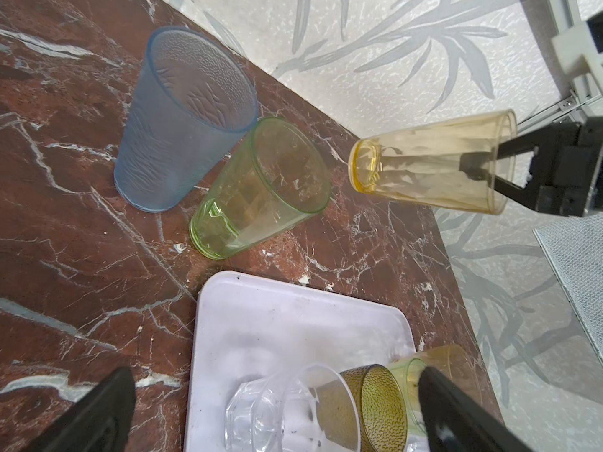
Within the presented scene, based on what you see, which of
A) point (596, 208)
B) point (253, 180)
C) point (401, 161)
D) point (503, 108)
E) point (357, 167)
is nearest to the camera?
point (253, 180)

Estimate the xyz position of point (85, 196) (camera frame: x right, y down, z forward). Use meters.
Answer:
(-0.191, -0.024, 0.233)

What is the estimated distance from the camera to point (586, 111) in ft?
2.29

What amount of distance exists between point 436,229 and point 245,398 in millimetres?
728

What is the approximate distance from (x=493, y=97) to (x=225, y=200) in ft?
2.48

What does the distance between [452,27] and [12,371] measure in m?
0.75

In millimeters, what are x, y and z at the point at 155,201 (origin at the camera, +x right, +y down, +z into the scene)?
(-137, -22, 253)

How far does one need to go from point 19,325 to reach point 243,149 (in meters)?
0.19

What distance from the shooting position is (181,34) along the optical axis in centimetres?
19.2

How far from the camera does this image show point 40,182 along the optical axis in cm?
21.3

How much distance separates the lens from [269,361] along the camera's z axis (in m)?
0.30

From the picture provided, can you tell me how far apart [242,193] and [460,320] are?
0.68 metres

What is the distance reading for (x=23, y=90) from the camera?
0.751 ft

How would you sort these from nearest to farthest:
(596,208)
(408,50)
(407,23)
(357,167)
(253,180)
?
(253,180), (596,208), (357,167), (407,23), (408,50)

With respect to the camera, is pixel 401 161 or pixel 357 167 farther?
pixel 357 167

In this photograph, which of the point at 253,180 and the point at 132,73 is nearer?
the point at 253,180

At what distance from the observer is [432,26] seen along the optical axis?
54.5cm

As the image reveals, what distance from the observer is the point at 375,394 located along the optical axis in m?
0.28

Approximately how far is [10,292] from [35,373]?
55mm

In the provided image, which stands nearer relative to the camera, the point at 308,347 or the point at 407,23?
the point at 308,347

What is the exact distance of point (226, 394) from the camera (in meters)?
0.25

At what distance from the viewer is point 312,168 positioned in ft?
0.84

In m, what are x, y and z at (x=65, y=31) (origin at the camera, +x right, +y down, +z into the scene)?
(-0.249, -0.191, 0.274)
